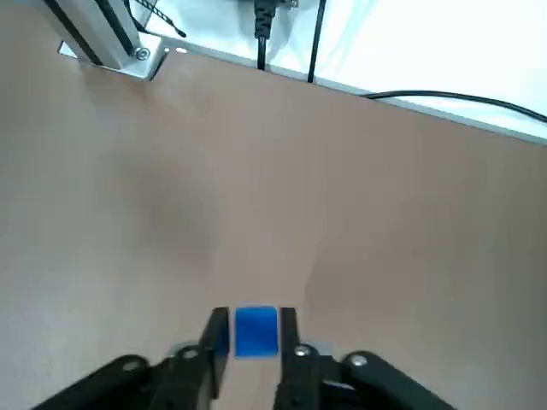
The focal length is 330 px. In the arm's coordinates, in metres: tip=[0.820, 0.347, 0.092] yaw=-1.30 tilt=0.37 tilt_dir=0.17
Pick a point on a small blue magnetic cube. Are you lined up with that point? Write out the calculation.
Small blue magnetic cube: pixel (255, 330)
Where the gripper would land: (256, 322)
Error right in the picture ≈ -0.001 m
Error up in the picture ≈ -0.003 m
Picture right, in the arm's axes = (cos(yaw), sin(yaw)) = (cos(-1.30), sin(-1.30)) = (0.267, -0.964)
Picture up, in the arm's axes = (-sin(yaw), cos(yaw)) = (0.964, 0.267)
Move = error right × picture right + error up × picture up = -0.001 × (0.267, -0.964) + (-0.003) × (0.964, 0.267) = (-0.003, 0.000) m
New position = tip + move = (0.820, 0.347) + (-0.003, 0.000) = (0.817, 0.347) m
Length of the move = √((-0.003)² + 0.000²) = 0.003 m
Lined up (within 0.02 m)? 0.003 < 0.02, so yes
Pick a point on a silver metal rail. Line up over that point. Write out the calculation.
Silver metal rail: pixel (103, 38)
Where the gripper would land: (256, 322)
Error right in the picture ≈ -0.111 m
Error up in the picture ≈ 0.188 m
Picture right, in the arm's axes = (cos(yaw), sin(yaw)) = (cos(-1.30), sin(-1.30)) = (0.267, -0.964)
Picture up, in the arm's axes = (-sin(yaw), cos(yaw)) = (0.964, 0.267)
Move = error right × picture right + error up × picture up = -0.111 × (0.267, -0.964) + 0.188 × (0.964, 0.267) = (0.152, 0.157) m
New position = tip + move = (0.820, 0.347) + (0.152, 0.157) = (0.972, 0.504) m
Length of the move = √(0.152² + 0.157²) = 0.219 m
Already lined up (within 0.02 m)? 0.219 ≥ 0.02, so no
